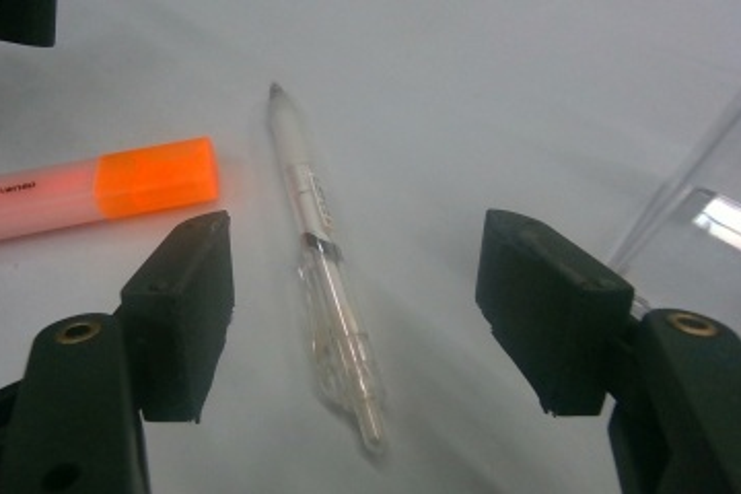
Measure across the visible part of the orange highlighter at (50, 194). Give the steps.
True span ≈ 2.2 cm
Endpoints: (46, 169), (57, 230)
Span in the image = √((57 − 46)² + (230 − 169)²) = 62 px
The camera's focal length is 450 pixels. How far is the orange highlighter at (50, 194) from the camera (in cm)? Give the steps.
Distance from the camera = focal length × true span ÷ span in the image = 450 × 2.2 ÷ 62 = 16.0 cm
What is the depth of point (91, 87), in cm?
21.2
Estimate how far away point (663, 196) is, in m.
0.150
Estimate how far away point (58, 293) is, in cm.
14.7
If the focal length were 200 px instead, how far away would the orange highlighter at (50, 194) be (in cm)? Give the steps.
Distance from the camera = focal length × true span ÷ span in the image = 200 × 2.2 ÷ 62 = 7.1 cm
